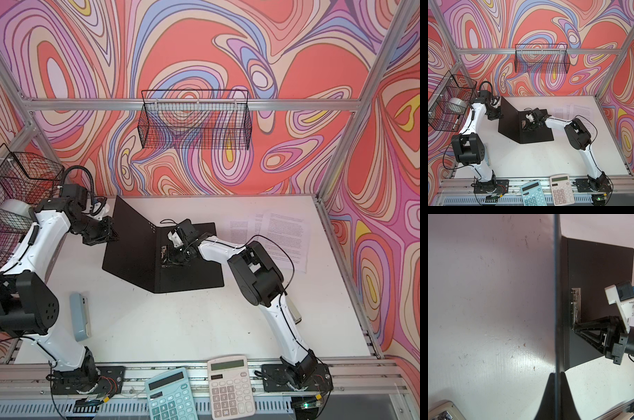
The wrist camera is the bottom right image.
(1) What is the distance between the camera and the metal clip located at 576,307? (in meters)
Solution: 0.272 m.
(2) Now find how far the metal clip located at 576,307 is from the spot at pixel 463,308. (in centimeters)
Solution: 23.2 cm.
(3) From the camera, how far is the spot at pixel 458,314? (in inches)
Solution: 9.1 in.
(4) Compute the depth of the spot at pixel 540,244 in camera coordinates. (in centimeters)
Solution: 23.7 cm.
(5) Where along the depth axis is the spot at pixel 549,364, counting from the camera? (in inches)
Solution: 11.4 in.
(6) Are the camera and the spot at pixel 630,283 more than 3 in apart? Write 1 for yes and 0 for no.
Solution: 1
